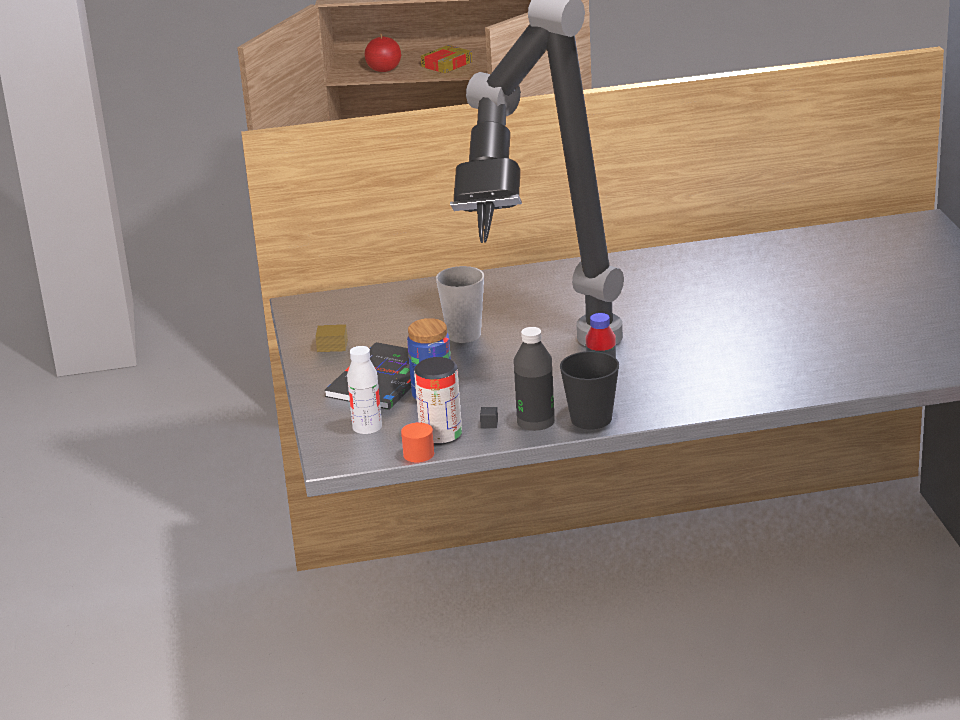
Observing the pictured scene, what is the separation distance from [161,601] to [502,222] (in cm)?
100.3

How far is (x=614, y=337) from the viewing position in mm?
3035

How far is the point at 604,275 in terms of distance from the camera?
122.67 inches

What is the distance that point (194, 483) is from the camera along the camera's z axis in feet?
13.434

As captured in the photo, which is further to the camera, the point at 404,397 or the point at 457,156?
the point at 457,156

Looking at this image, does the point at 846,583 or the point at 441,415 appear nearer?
the point at 441,415

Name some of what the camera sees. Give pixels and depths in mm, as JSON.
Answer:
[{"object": "block", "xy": [489, 417], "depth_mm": 2959}, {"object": "can", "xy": [439, 398], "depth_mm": 2893}]

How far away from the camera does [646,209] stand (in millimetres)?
3551

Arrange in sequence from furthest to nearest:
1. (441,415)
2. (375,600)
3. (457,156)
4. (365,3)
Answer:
(365,3) > (375,600) > (457,156) > (441,415)

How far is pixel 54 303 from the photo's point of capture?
14.637 ft

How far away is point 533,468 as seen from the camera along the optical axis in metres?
3.770

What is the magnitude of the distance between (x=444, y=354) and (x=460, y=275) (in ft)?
0.860

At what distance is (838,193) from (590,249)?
0.732 meters

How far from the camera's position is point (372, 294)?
3406mm

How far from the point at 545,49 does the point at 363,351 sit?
21.20 inches

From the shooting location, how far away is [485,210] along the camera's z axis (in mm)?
2900

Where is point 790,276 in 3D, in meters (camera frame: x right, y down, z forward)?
(0.549, -0.148, 3.371)

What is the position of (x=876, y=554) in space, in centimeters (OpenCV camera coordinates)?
(77.3, 37.9, 371.5)
